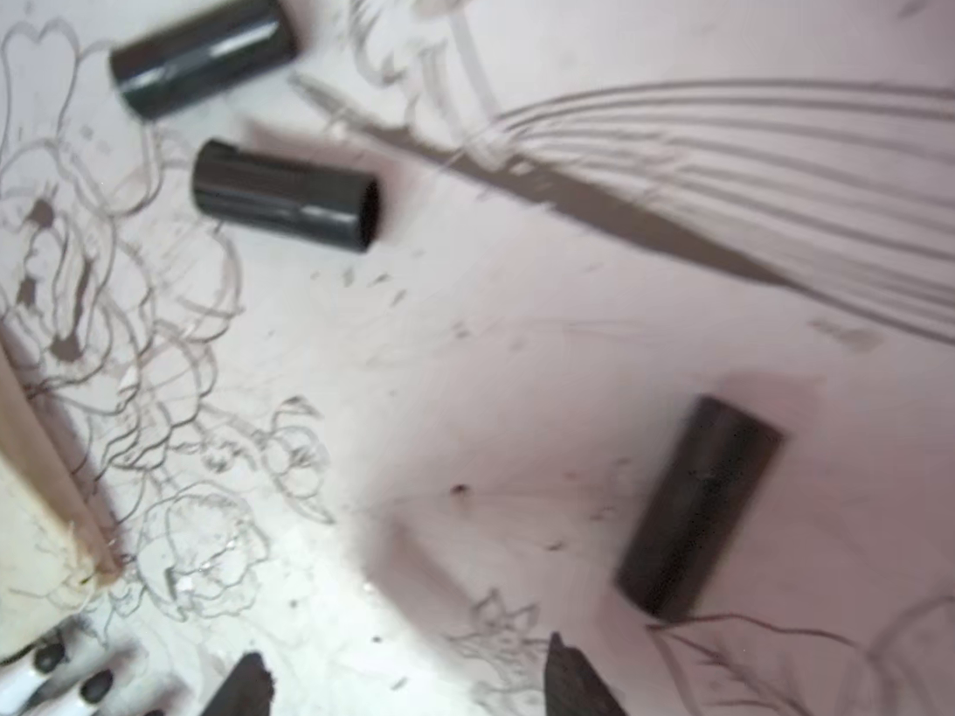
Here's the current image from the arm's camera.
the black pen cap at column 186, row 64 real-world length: 35 millimetres
